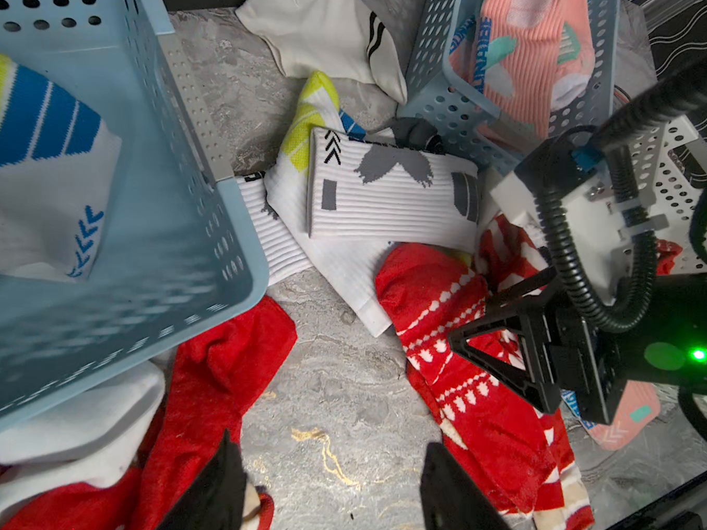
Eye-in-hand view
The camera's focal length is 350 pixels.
In the wrist view, how should the gripper be shifted to sit in line with the white sock seen at [322, 31]? I need it in mm. Answer: The horizontal and vertical correction to target the white sock seen at [322, 31] is 10 millimetres to the left and 122 millimetres up.
In the wrist view, how should the gripper be shifted to sit in line with the salmon-pink sock seen at [535, 59]? I need it in mm. Answer: The horizontal and vertical correction to target the salmon-pink sock seen at [535, 59] is 204 millimetres to the right and 102 millimetres up.
how much further forward from the gripper tips to the red patterned sock seen at [431, 294]
I need it in mm. Answer: The fingertips would come level with the red patterned sock seen at [431, 294] after a forward move of 174 millimetres.
The back blue basket seen at [40, 340] within 400 millimetres of the fingers' ends? Answer: Yes
How far in front of the tool tip does the salmon-pink sock seen at [535, 59] sit along the approach axis, ignoring sideways offset? I need it in mm. Answer: The axial distance from the jaws to the salmon-pink sock seen at [535, 59] is 342 millimetres.
Checking alignment with the red patterned sock seen at [431, 294]: does the arm go left or right? Answer: To center on the red patterned sock seen at [431, 294], the arm must translate right.
